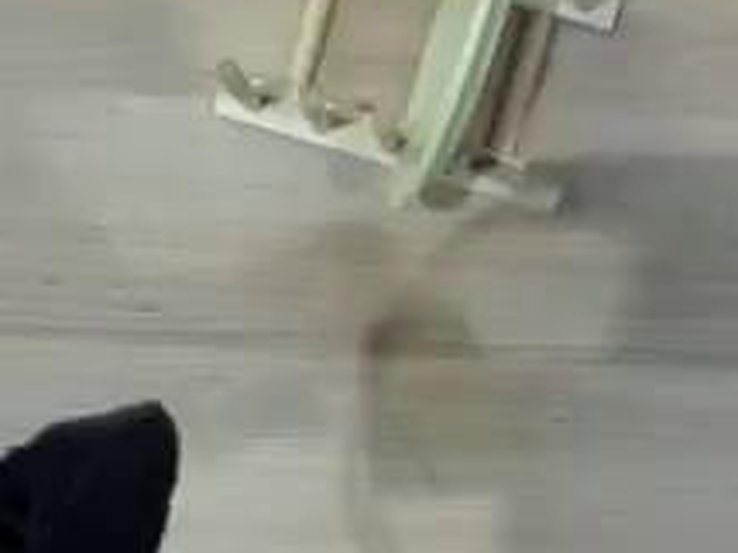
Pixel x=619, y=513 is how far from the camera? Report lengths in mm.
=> ~454 millimeters
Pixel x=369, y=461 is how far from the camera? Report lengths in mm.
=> ~460 millimeters
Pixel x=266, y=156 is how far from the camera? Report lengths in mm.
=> ~463 millimeters
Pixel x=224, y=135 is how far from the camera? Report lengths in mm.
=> ~464 millimeters
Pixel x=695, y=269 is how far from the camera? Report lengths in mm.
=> ~452 millimeters
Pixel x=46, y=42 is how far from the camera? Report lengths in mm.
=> ~468 millimeters
